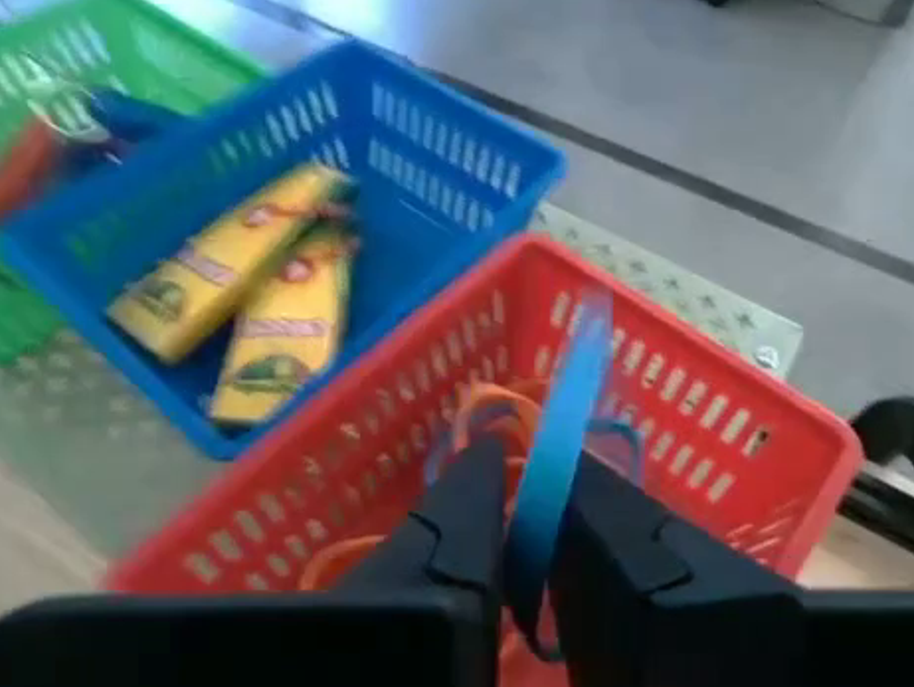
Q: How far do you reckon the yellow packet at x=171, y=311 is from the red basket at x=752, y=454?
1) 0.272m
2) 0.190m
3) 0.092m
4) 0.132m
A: 2
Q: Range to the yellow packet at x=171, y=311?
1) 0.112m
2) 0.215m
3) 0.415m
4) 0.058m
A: 2
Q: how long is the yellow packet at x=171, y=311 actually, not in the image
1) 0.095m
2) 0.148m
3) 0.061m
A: 1
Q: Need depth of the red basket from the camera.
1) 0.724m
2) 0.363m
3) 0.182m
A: 3
